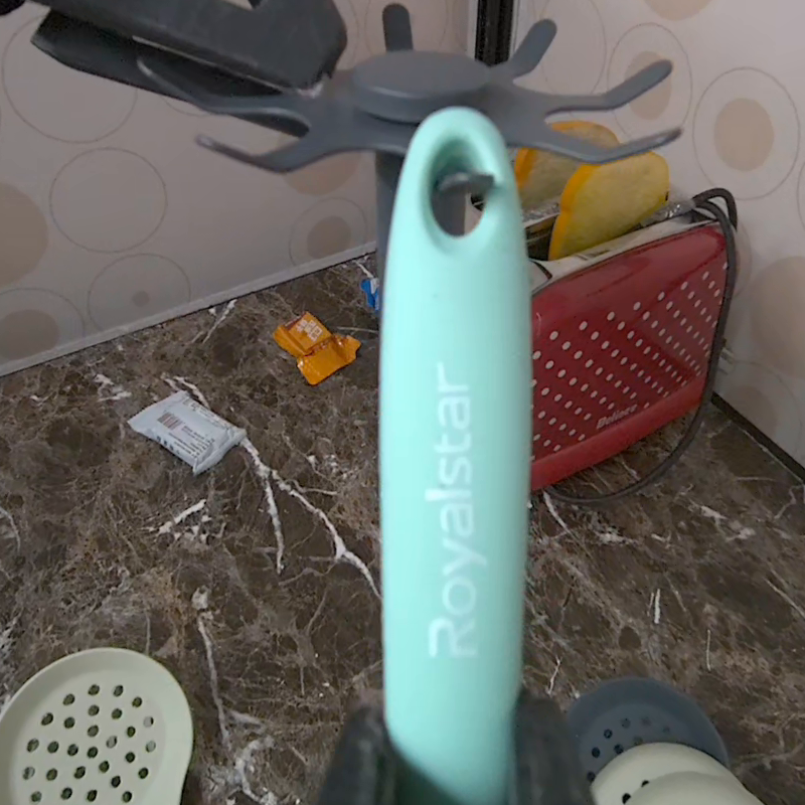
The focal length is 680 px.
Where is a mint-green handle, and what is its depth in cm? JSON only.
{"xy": [452, 281], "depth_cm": 9.0}
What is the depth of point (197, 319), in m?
0.689
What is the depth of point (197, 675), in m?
0.444
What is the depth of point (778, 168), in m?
0.565
